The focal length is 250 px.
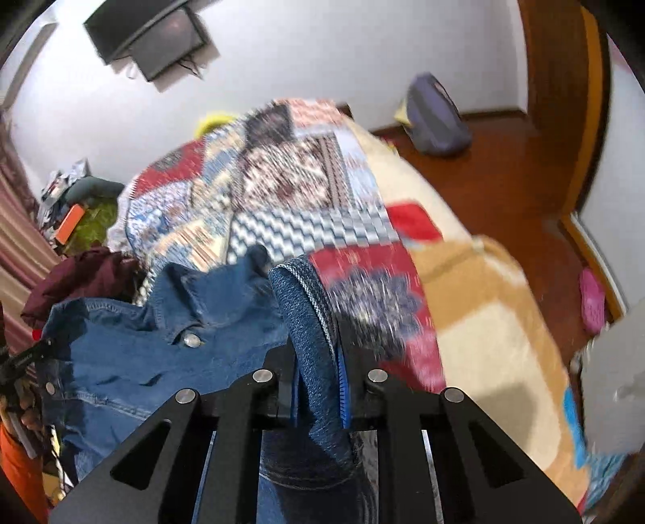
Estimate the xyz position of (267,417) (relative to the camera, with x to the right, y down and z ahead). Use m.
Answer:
(-0.014, 0.045, 0.065)

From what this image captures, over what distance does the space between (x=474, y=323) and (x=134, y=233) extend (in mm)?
742

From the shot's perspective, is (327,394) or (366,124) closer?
(327,394)

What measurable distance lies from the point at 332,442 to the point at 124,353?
26.6 centimetres

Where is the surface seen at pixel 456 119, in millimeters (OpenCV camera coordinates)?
(746, -774, 974)

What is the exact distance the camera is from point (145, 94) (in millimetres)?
916

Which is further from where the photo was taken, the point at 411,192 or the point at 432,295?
the point at 411,192

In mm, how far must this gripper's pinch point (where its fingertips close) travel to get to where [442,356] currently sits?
139

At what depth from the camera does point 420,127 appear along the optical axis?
1.048 m

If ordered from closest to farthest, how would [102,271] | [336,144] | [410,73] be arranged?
[102,271] → [336,144] → [410,73]

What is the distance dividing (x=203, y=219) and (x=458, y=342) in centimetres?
42.9

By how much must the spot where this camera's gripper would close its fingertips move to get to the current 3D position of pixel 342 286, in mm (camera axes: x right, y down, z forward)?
(32, -15, 154)

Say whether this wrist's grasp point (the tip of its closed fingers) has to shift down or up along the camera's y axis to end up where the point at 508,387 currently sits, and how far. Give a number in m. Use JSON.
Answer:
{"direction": "down", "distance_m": 0.071}

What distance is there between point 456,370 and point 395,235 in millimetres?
205

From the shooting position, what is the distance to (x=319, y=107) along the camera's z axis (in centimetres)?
59.5

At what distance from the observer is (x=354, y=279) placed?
0.281 meters

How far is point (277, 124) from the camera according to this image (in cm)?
54.4

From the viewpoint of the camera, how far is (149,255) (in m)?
0.467

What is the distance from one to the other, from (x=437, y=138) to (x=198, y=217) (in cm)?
116.8

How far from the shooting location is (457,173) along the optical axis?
98.1cm

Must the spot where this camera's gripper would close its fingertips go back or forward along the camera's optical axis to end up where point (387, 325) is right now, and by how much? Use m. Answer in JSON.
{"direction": "forward", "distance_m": 0.105}

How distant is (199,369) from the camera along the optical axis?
0.204 meters

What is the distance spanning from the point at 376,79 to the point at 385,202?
1.174 m

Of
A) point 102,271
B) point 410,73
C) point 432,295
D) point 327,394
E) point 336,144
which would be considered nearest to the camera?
point 327,394

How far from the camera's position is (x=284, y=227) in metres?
0.370

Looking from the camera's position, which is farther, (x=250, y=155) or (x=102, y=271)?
(x=250, y=155)

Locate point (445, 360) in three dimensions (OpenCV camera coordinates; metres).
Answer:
(0.118, 0.084, 0.190)
